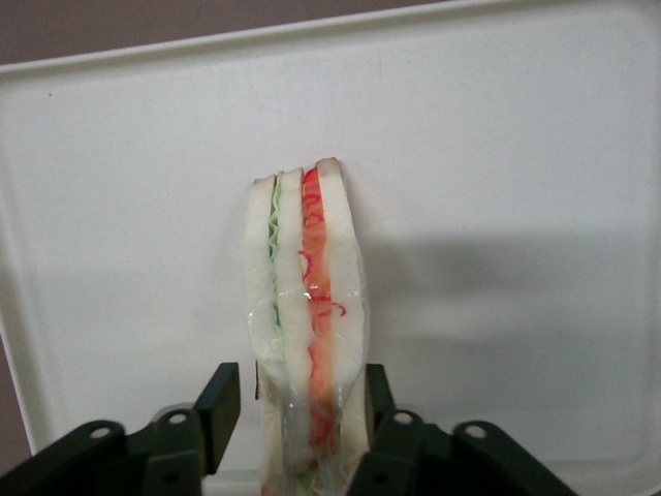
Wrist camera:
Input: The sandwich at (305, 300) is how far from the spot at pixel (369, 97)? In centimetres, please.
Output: 11.0 centimetres
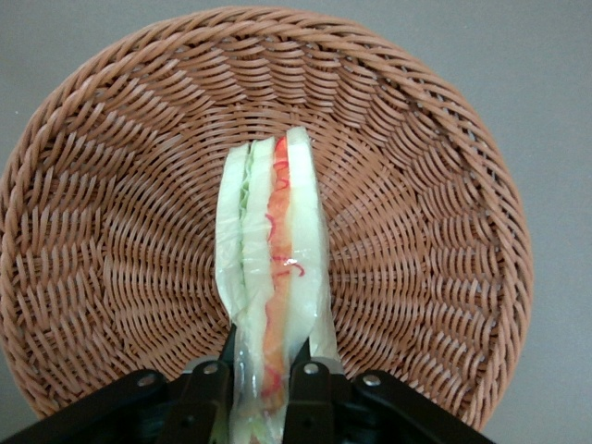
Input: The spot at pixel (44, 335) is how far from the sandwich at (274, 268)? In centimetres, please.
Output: 16.1 centimetres
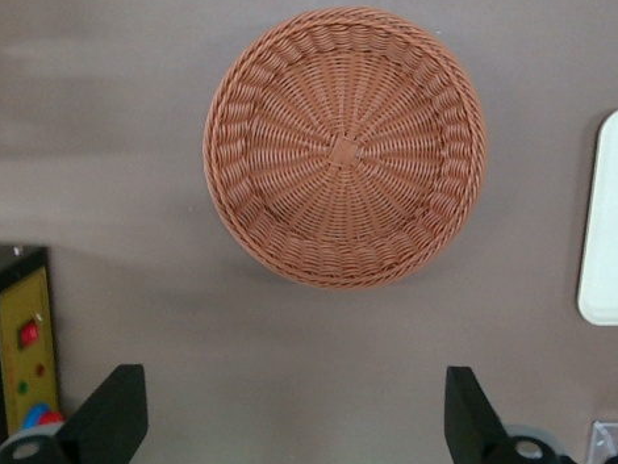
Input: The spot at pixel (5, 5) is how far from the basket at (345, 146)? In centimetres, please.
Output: 39.2 centimetres
